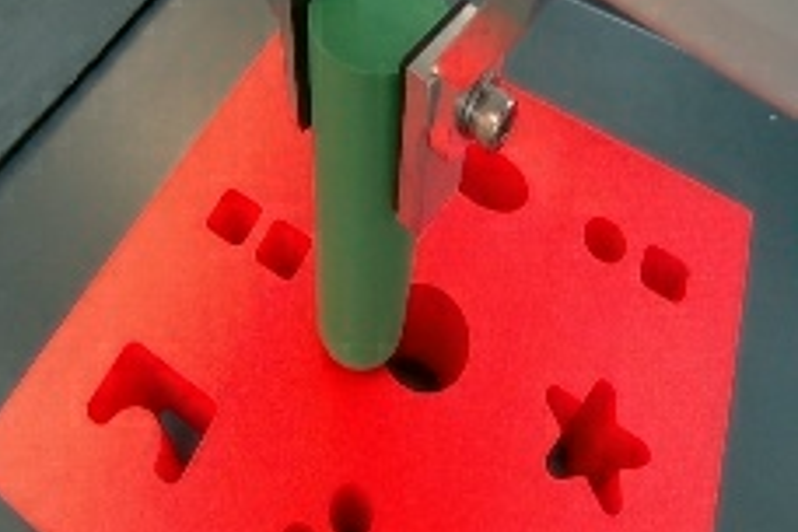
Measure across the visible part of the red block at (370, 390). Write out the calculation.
Physical size ≈ 24.6 cm
Opposite edges: (47, 347), (724, 437)
Size in pixels = √((724 - 47)² + (437 - 347)²) = 683 px
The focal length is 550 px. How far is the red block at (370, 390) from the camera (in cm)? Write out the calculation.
Depth = focal length · physical size / size in pixels = 550 · 24.6 / 683 = 19.8 cm
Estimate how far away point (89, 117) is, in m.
0.315
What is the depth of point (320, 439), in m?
0.189
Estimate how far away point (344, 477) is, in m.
0.184
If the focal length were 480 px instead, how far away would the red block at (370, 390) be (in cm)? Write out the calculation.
Depth = focal length · physical size / size in pixels = 480 · 24.6 / 683 = 17.3 cm
